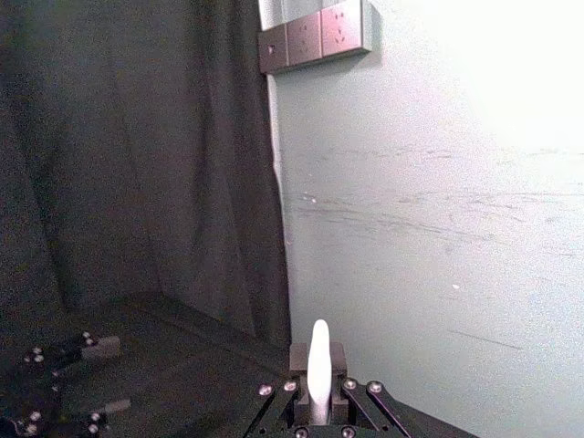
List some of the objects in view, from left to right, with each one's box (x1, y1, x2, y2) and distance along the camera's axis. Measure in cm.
- black curtain: [0, 0, 290, 345], 75.7 cm
- wall power outlet: [286, 12, 322, 66], 72.7 cm
- wall power outlet: [321, 0, 372, 57], 66.3 cm

